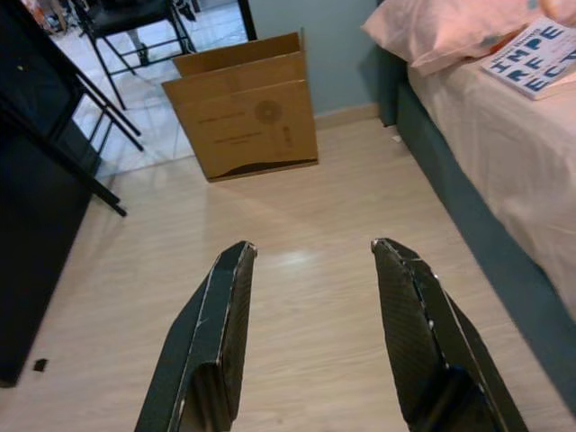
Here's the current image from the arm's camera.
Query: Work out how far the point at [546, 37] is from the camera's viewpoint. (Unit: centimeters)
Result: It's 76.3 cm away.
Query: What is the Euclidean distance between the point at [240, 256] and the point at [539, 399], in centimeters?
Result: It's about 92.2 cm.
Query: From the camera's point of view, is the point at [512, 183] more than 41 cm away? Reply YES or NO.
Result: YES.
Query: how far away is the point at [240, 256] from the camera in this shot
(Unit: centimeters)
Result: That's 9.4 cm.
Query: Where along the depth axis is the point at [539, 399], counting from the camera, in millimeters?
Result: I'd estimate 762 mm.
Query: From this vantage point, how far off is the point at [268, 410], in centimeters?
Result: That's 84.0 cm.
